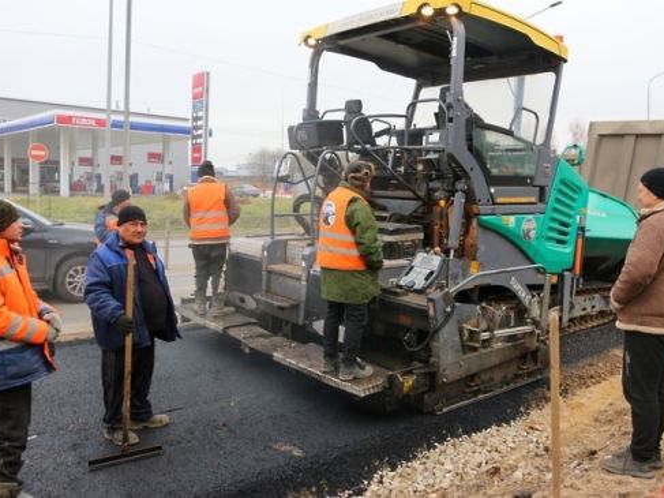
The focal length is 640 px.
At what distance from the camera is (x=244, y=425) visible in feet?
14.7

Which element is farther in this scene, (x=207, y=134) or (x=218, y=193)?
(x=207, y=134)

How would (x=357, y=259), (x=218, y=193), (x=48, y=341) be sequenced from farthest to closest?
(x=218, y=193)
(x=357, y=259)
(x=48, y=341)

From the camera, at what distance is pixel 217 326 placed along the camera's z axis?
577cm

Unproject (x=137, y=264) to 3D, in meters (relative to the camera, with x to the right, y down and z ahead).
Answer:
(-1.28, 0.10, 4.20)

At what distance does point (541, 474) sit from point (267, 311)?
8.74ft

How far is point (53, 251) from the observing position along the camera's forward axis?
824 centimetres

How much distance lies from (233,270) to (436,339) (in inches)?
102

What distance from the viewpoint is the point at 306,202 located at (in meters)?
6.35

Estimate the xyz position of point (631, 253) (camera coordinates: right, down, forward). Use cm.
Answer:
(172, 2, 367)

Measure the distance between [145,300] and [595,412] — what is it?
3456 millimetres

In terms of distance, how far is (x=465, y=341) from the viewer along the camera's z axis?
15.7 ft

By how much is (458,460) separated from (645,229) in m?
1.80

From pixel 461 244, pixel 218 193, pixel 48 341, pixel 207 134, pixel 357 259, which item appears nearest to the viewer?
pixel 48 341

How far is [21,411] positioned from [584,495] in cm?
298

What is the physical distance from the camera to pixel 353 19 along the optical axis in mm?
5386

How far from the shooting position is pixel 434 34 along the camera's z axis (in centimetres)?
554

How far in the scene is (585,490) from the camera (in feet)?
11.3

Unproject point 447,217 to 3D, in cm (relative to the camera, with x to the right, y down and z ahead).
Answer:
(96, -26, 531)

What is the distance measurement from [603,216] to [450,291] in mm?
3261

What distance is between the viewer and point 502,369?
5.29 m

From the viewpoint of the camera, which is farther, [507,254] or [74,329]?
[74,329]

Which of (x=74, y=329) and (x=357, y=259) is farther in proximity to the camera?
(x=74, y=329)
